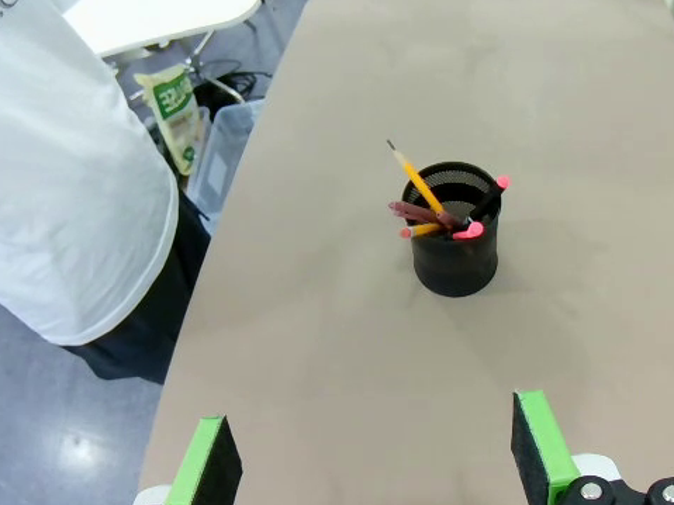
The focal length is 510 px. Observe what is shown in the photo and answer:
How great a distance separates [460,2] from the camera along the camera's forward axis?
71.8 centimetres

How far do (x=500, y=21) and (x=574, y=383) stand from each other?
1.741 feet

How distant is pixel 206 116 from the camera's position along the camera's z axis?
1.961 meters

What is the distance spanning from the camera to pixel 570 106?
0.562 meters

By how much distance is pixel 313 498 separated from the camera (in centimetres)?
40.9

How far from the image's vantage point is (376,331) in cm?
47.6

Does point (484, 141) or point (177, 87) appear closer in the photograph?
point (484, 141)

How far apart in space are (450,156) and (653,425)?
355 mm

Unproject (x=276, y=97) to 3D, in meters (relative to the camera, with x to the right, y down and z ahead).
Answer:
(-0.085, -0.215, 0.685)

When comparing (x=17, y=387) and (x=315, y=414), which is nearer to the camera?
(x=315, y=414)

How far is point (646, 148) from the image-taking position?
506mm

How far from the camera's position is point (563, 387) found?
0.404 metres

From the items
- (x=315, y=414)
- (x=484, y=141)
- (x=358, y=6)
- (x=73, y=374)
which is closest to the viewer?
(x=315, y=414)

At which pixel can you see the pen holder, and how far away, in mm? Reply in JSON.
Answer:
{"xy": [452, 251], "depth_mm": 410}

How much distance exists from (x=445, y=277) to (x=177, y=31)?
74.0 cm

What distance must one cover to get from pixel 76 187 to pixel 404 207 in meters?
0.375

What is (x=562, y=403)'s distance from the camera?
1.304ft

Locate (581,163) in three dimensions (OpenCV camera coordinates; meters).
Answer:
(0.270, -0.101, 0.516)
